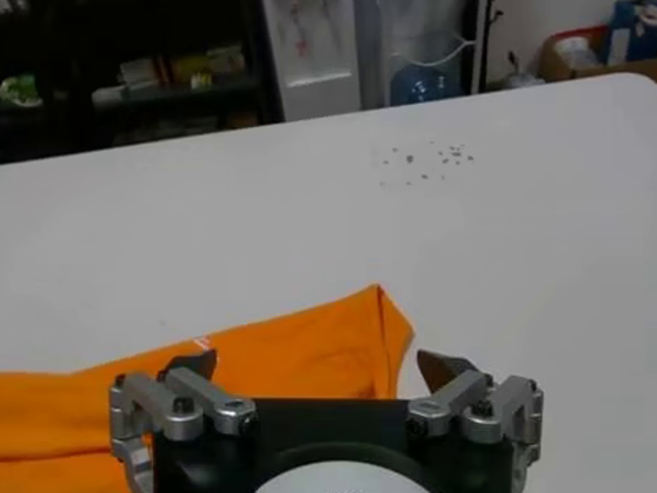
> How far into the scene is the spot at pixel [221, 292], counting from the camera? (in m) Tell me briefly.
I'd estimate 0.427m.
> Which of these is closer to the viewer: the spot at pixel [413, 17] or the spot at pixel [447, 199]? Tell me briefly.
The spot at pixel [447, 199], it seems.
> What distance is the spot at pixel [624, 359] from the camera at? (in m) Tell me briefly.
Maybe 0.330m.
> In this picture, how far from the camera is the spot at pixel [442, 116]? (in m) Tell me briefly.
Around 0.630m.
> what depth is the spot at pixel [64, 178] at
(in m) Tell me briefly.
I'd say 0.641m.
> Depth estimate for the spot at pixel [613, 98], please. (in m) Tell me briefly.
Around 0.605m.
